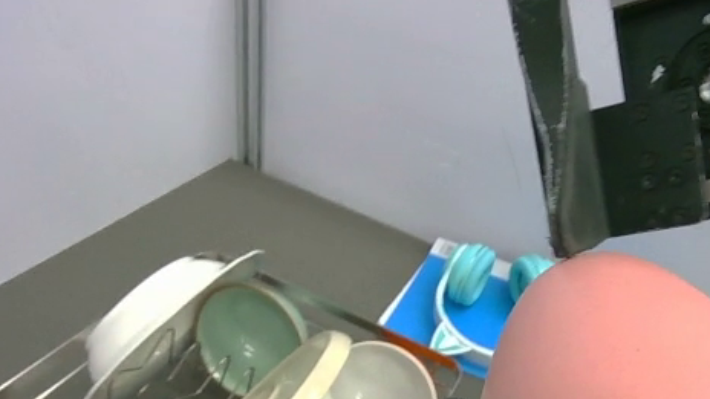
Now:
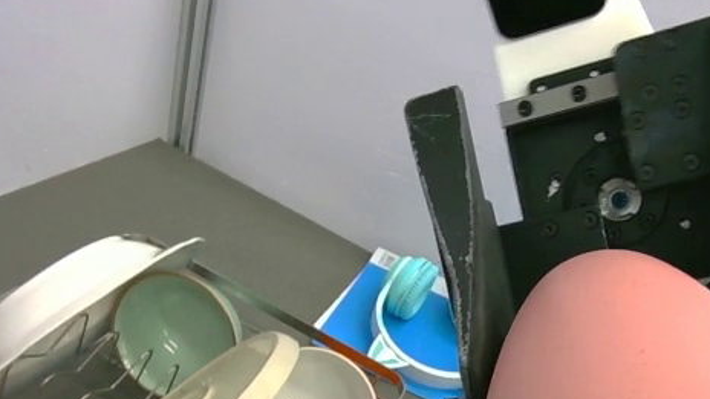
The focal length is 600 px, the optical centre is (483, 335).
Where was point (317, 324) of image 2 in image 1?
[381, 319]
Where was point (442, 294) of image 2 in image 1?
[503, 278]
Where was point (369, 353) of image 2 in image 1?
[431, 342]
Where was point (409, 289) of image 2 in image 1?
[467, 275]
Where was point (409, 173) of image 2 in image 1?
[460, 163]
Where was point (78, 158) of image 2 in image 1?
[161, 186]
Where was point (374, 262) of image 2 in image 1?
[434, 252]
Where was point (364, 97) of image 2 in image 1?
[410, 94]
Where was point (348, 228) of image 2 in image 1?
[408, 223]
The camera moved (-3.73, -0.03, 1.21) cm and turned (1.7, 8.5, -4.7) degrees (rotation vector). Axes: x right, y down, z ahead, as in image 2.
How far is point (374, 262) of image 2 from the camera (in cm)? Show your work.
In image 1: (434, 252)
Lens distortion: small
With the camera's turn undone = (434, 252) rotated by (-1.7, -8.5, 4.7) degrees = (350, 261)
Disparity in x = 350 − 374 = -24 px
Pixels from centre = 350 − 483 = -133 px
Depth = (focal length × move right − pixels from centre × move ahead) ÷ disparity = (600 × (-3.73) − (-133) × 1.21) ÷ (-24) = (-2238 − (-160.93)) ÷ (-24) = -2077.07 ÷ (-24) = 86.5 cm
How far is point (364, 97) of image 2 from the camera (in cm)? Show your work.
In image 1: (410, 94)
Lens distortion: small
With the camera's turn undone = (410, 94) rotated by (-1.7, -8.5, 4.7) degrees = (339, 99)
Disparity in x = 339 − 364 = -25 px
Pixels from centre = 339 − 483 = -144 px
Depth = (focal length × move right − pixels from centre × move ahead) ÷ disparity = (600 × (-3.73) − (-144) × 1.21) ÷ (-25) = (-2238 − (-174.24)) ÷ (-25) = -2063.76 ÷ (-25) = 82.6 cm
